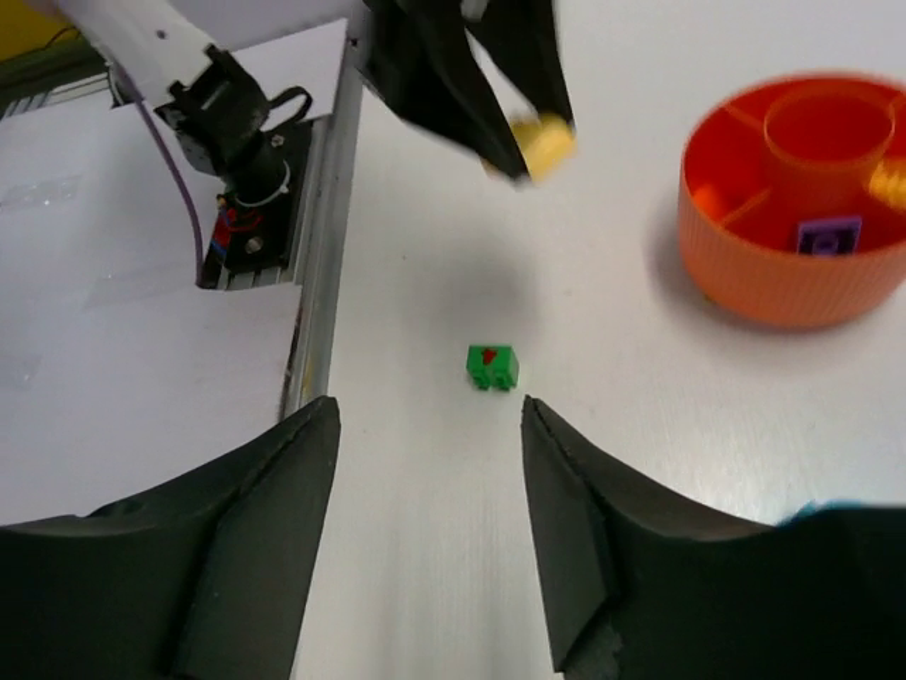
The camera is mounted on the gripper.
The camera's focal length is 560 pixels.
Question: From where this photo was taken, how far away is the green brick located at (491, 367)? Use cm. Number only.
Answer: 39.3

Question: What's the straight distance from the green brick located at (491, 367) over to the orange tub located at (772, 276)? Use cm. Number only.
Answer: 18.2

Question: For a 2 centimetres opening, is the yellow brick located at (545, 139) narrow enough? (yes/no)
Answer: No

